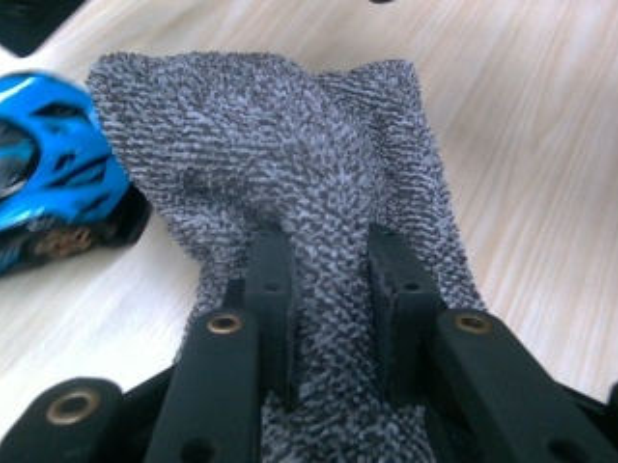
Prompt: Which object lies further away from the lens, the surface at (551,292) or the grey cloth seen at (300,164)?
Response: The surface at (551,292).

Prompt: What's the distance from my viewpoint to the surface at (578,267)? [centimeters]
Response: About 18.0 cm.

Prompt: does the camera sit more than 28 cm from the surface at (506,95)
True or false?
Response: False.

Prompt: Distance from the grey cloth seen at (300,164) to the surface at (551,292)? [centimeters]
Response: About 13.6 cm.

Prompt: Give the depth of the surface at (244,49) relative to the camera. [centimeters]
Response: About 20.4 cm.

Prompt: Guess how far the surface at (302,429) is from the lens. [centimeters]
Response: About 7.4 cm.

